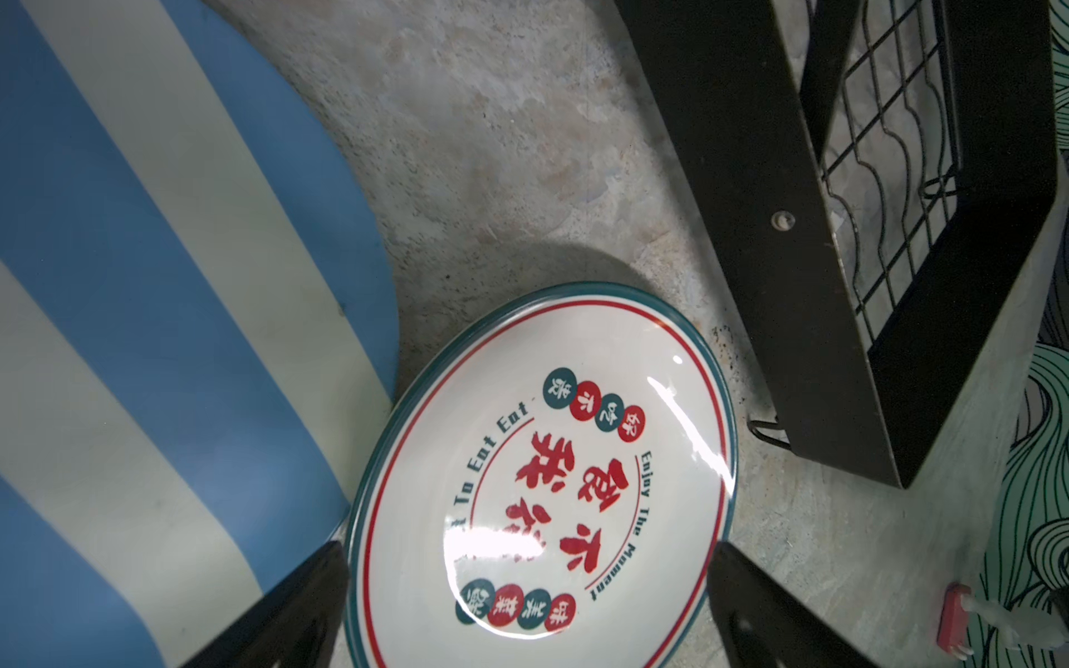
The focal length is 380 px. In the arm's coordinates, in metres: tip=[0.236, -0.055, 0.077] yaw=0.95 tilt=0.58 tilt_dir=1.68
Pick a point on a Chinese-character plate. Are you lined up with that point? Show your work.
Chinese-character plate: pixel (543, 506)
Spot straight below the gripper: (451, 459)
Error right in the image ~ 0.044 m
Error up in the image ~ -0.031 m
Image right, in the arm's axes = (cos(yaw), sin(yaw)) = (cos(0.95), sin(0.95)) = (0.582, 0.813)
Image up, in the arm's axes = (-sin(yaw), cos(yaw)) = (-0.813, 0.582)
Move = error right * image right + error up * image up = 0.044 * (0.582, 0.813) + (-0.031) * (-0.813, 0.582) = (0.051, 0.018) m
Goal = tip + move = (0.236, -0.055) + (0.051, 0.018) = (0.287, -0.037) m
Distance to move = sqrt(0.051**2 + 0.018**2) = 0.054 m
Lined up (within 0.02 m)? 0.054 >= 0.02, so no
